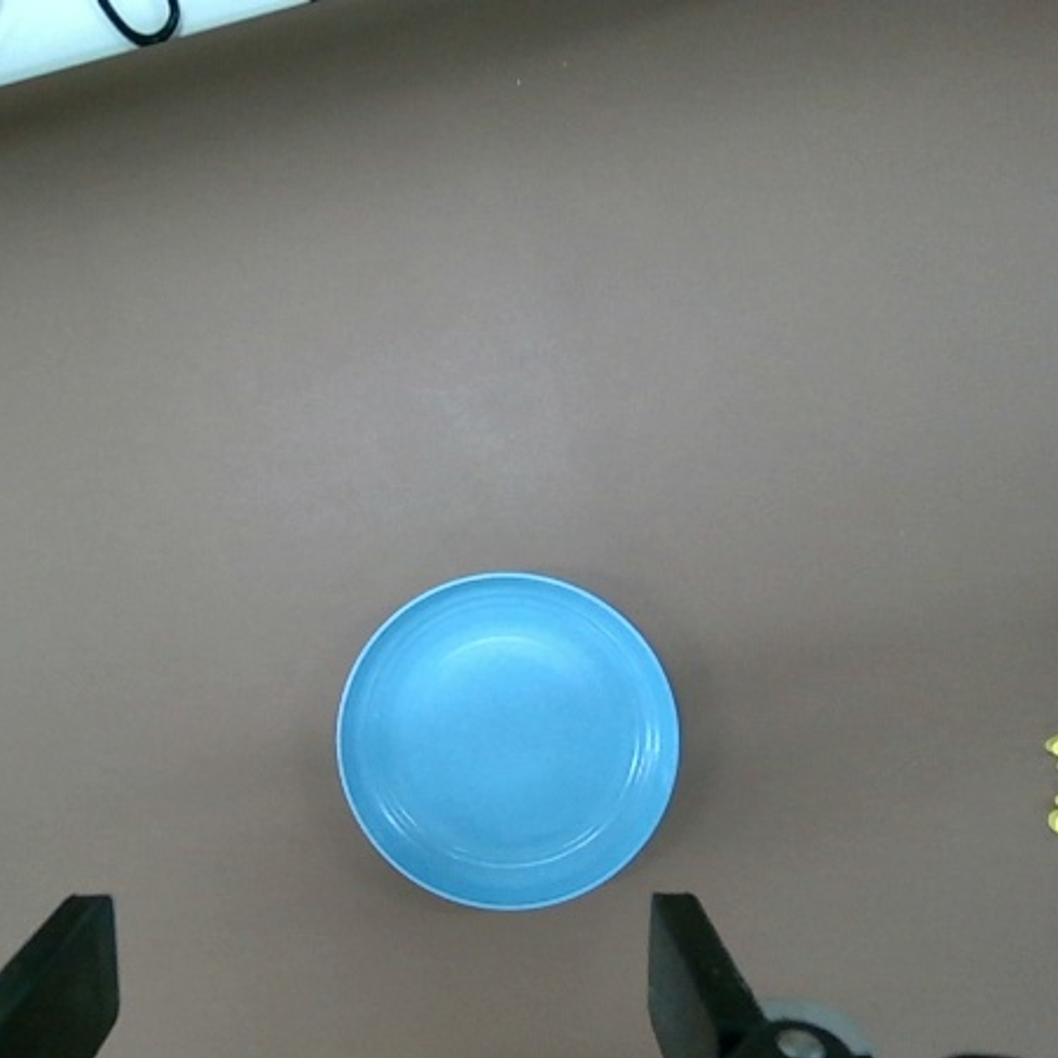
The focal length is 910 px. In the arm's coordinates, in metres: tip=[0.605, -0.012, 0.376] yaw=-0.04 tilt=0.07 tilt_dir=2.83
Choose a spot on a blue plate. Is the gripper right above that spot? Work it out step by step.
Blue plate: at (511, 724)
Spot straight below the gripper: (471, 633)
Error right in the picture ≈ 0.023 m
Error up in the picture ≈ -0.054 m
Picture right, in the arm's axes = (cos(yaw), sin(yaw)) = (cos(-0.04), sin(-0.04)) = (0.999, -0.040)
Picture up, in the arm's axes = (-sin(yaw), cos(yaw)) = (0.040, 0.999)
Move = error right × picture right + error up × picture up = 0.023 × (0.999, -0.040) + (-0.054) × (0.040, 0.999) = (0.021, -0.055) m
Target = tip + move = (0.605, -0.012) + (0.021, -0.055) = (0.626, -0.067) m
Distance to move = √(0.021² + (-0.055)²) = 0.059 m
Lined up (within 0.02 m)? 0.059 ≥ 0.02, so no
